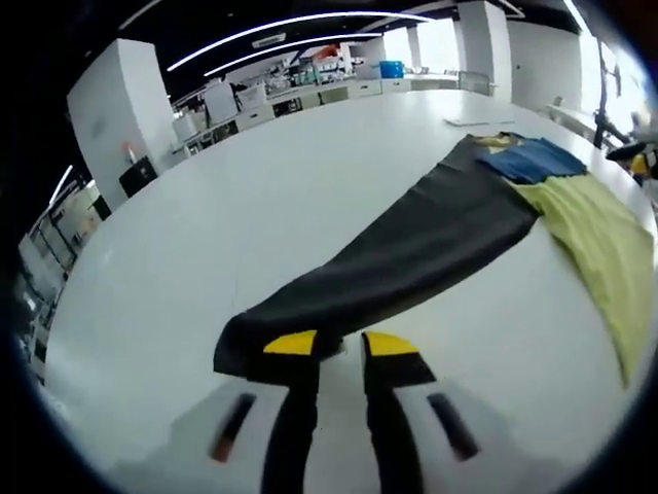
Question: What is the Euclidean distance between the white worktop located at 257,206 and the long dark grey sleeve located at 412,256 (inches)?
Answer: 8

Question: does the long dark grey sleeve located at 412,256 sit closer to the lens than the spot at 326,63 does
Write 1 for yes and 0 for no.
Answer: 1

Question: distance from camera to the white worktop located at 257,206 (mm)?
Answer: 264

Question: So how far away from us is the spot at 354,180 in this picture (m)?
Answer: 0.26

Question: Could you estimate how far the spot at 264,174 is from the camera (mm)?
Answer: 335

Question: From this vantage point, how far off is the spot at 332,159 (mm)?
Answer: 323

